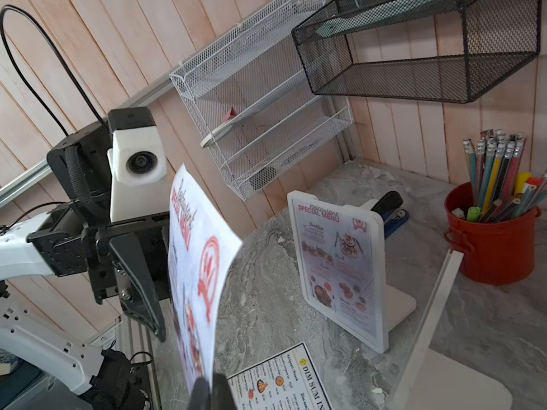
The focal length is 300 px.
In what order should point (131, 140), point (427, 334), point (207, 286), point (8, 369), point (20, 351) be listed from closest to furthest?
1. point (207, 286)
2. point (131, 140)
3. point (427, 334)
4. point (20, 351)
5. point (8, 369)

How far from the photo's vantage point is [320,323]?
1.877 ft

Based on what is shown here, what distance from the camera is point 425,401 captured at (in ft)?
1.413

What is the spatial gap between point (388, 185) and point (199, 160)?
0.466m

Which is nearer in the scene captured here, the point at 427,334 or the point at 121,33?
the point at 427,334

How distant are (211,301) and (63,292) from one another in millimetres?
861

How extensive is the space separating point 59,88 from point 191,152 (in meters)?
0.323

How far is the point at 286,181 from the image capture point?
931 mm

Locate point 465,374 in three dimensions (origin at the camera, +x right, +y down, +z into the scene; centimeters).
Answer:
(24.0, 20.6, 43.7)

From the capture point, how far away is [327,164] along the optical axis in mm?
973

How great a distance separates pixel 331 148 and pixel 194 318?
0.900 meters

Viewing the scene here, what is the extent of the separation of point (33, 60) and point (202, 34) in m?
0.369

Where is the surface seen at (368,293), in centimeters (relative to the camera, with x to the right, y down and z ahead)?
(13.1, 12.0, 46.8)

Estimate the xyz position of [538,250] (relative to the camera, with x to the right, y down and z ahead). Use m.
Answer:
(0.386, 0.067, 0.542)

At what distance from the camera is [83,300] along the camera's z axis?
752 mm

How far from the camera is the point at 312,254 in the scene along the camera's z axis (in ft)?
1.775

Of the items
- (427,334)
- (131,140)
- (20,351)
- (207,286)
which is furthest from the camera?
(20,351)

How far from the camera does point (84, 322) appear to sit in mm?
769

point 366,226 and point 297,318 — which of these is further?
point 297,318

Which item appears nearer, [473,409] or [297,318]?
[473,409]

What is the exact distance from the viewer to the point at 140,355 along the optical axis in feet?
2.188

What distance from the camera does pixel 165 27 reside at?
664 mm

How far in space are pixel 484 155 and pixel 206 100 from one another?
55.2 cm
